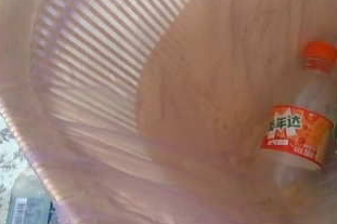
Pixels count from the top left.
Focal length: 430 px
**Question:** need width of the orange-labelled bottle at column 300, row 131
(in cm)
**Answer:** Approximately 5.7 cm.

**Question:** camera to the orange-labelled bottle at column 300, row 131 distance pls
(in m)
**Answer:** 0.362 m.

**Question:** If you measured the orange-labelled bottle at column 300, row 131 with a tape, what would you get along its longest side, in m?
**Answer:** 0.151 m end to end.

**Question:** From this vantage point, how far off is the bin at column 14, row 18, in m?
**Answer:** It's about 0.189 m away.

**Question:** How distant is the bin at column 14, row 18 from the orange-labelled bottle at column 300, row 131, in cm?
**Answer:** Estimated: 23.8 cm.

